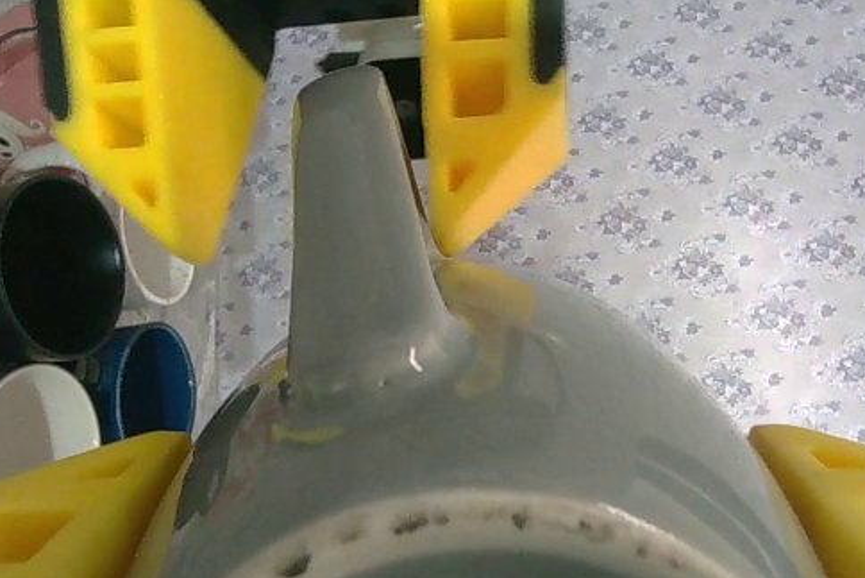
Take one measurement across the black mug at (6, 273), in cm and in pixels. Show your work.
Real size: about 8.0 cm
Edge pixels: (6, 187), (6, 365)
Size in pixels = 365 - 187 = 178 px
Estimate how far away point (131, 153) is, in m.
0.133
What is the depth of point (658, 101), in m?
0.761
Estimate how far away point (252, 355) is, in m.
0.725
